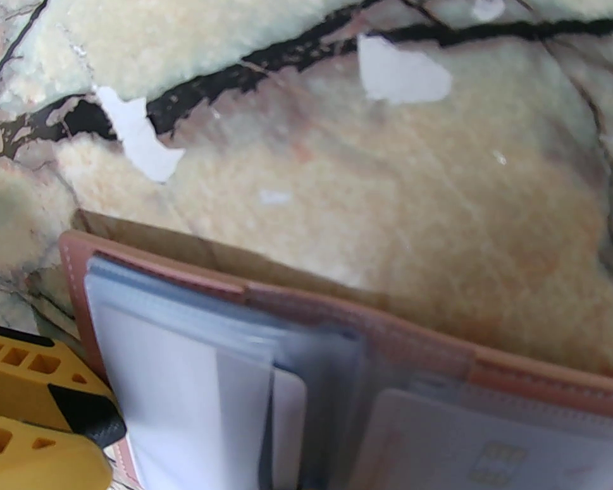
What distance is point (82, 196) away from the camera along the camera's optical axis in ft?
0.325

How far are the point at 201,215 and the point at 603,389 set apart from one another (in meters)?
0.087

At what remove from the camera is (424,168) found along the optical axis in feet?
0.214

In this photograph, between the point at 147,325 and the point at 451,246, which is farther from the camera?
the point at 147,325

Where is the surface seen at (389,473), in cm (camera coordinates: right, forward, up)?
(1.8, 8.0, -4.9)

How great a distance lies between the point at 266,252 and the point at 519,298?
0.156 ft

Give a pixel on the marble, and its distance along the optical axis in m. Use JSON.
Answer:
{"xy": [405, 76], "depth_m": 0.062}

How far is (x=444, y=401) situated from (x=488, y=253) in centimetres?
2.8

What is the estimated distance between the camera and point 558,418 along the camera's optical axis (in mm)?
63

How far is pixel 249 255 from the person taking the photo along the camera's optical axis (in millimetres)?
83

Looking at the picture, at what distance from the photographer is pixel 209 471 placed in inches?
4.00

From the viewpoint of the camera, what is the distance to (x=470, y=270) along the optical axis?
0.067 meters

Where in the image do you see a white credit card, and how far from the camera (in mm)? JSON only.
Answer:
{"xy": [290, 417], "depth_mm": 81}

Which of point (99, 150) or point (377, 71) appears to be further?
point (99, 150)

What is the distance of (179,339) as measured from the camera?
0.287ft

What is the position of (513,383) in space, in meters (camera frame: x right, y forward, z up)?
(0.037, 0.066, -0.024)

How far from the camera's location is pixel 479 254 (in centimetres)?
6.6

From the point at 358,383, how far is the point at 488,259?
0.110 feet
